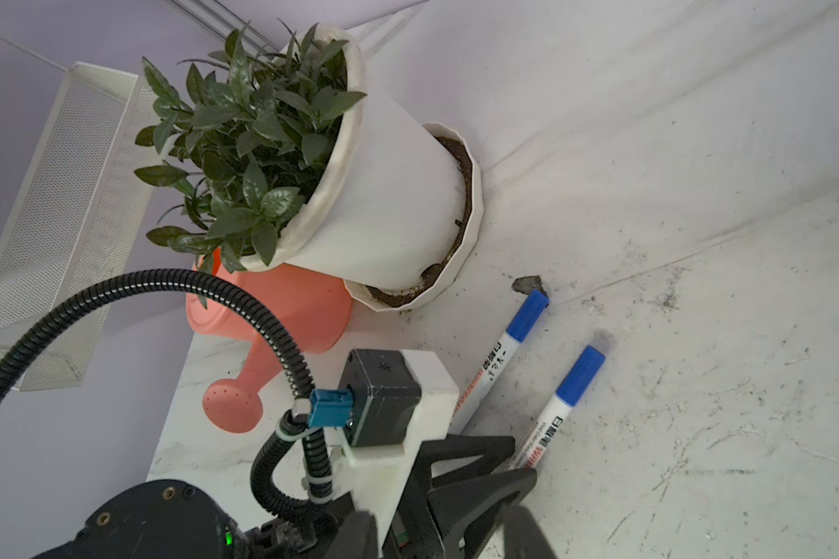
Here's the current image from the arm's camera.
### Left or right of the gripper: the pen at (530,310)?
Pretty sure it's right.

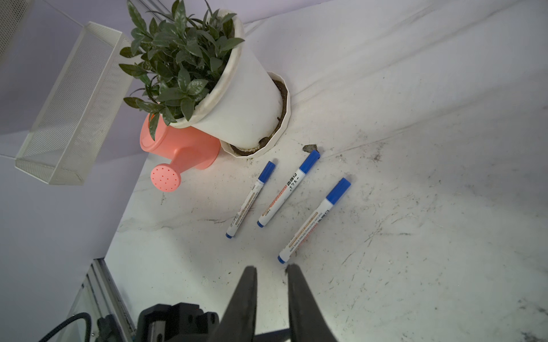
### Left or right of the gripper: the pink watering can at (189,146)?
Pretty sure it's left.

